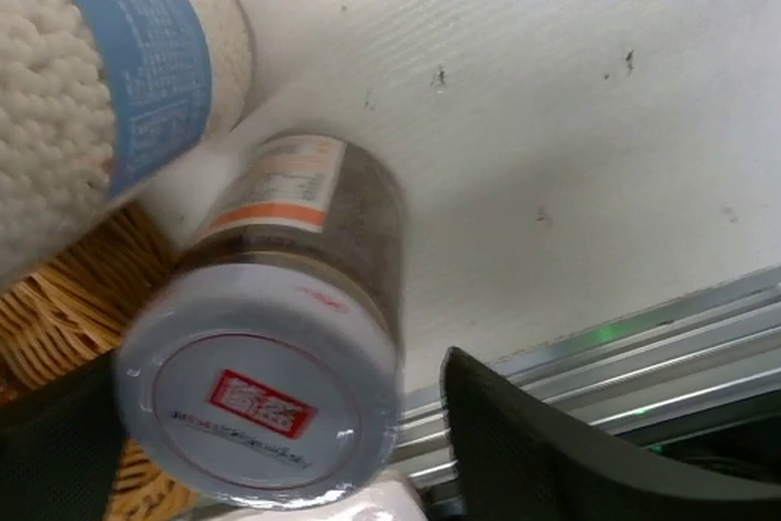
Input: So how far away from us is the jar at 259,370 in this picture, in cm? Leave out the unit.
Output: 12
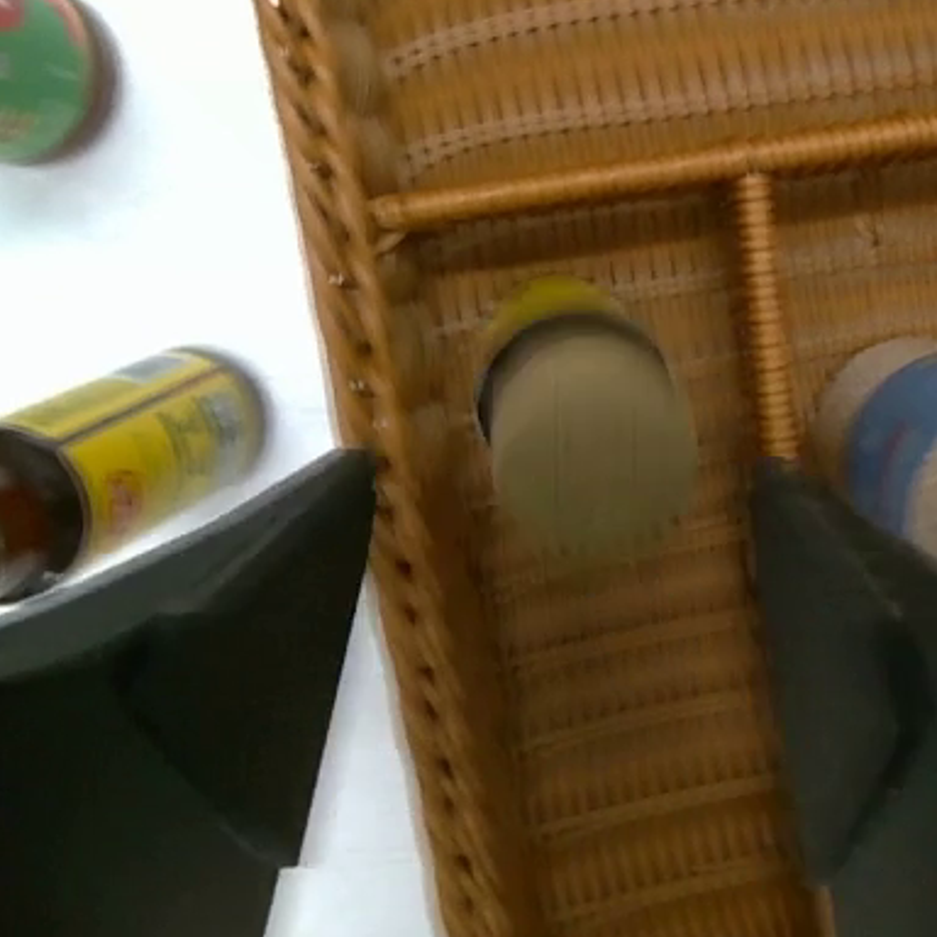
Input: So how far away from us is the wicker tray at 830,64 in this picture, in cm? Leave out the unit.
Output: 27
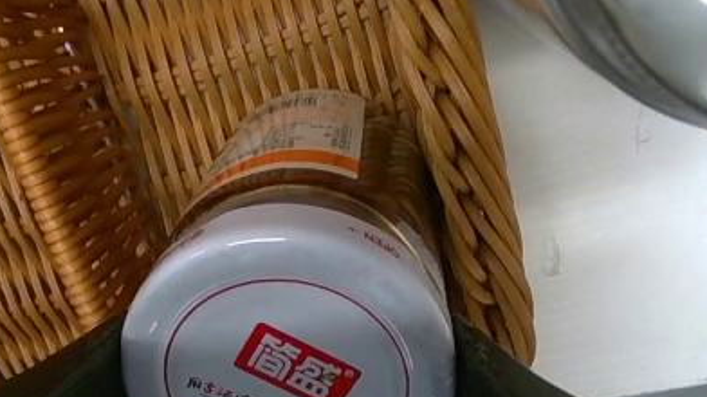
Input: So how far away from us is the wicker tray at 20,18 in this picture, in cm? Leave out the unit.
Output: 17
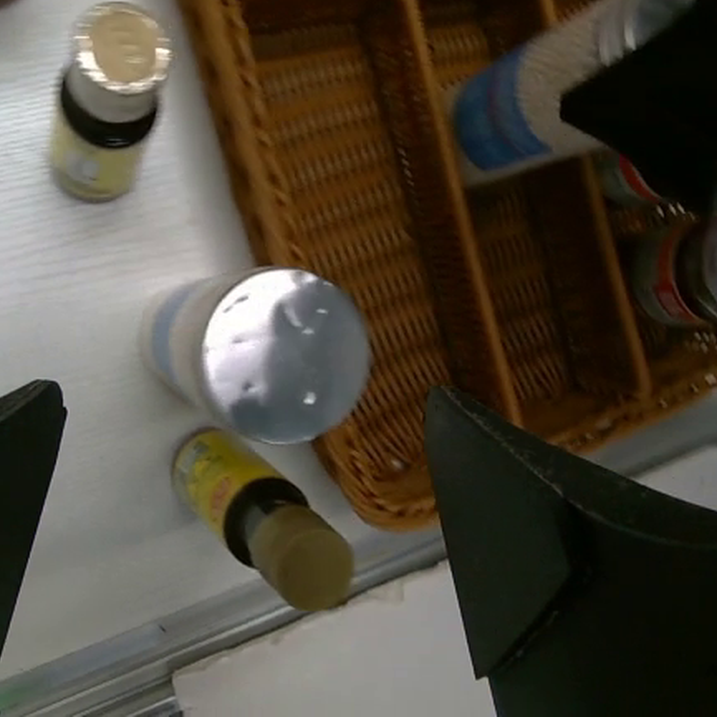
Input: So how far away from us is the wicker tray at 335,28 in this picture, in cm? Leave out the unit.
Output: 36
